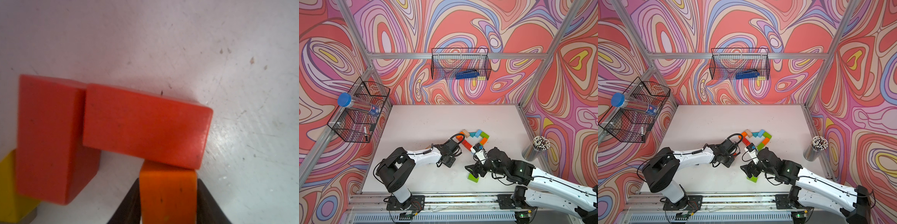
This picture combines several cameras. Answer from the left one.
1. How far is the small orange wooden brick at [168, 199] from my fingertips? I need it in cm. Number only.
3.1
